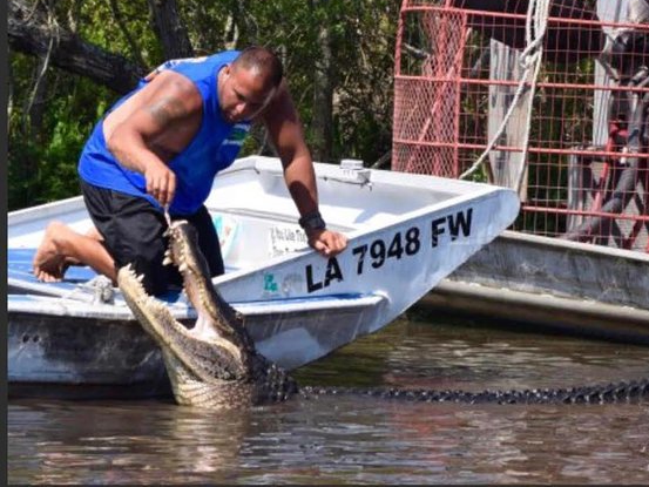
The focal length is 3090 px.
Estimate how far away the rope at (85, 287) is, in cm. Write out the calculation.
Opposite edges: (61, 281), (115, 290)
Physical size: about 25.0 cm
Size in pixels = sqrt((115 - 61)^2 + (290 - 281)^2) = 55 px
Depth = focal length * physical size / size in pixels = 3090 * 25.0 / 55 = 1404.5 cm
